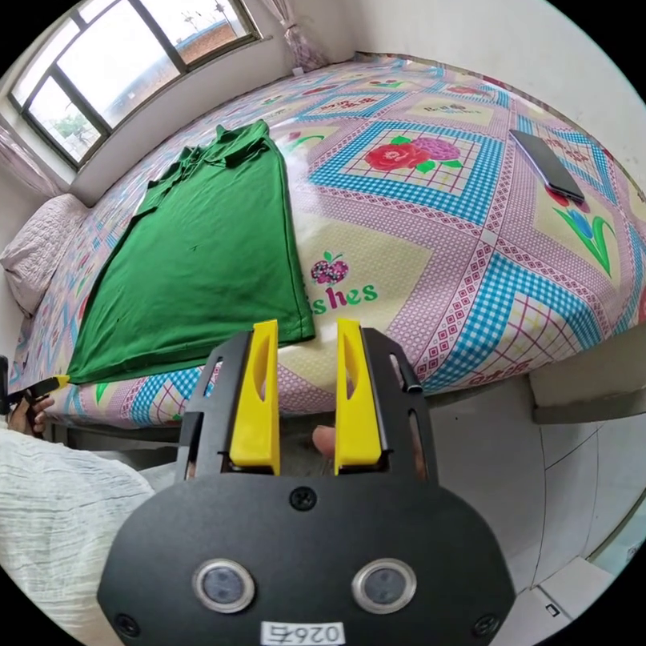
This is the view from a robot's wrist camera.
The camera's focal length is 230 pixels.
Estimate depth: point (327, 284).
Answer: 0.298 m.
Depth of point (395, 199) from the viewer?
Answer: 0.316 m.
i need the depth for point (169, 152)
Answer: 1.081 m.
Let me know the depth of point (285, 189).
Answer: 0.385 m.
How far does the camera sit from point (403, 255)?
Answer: 0.283 m.
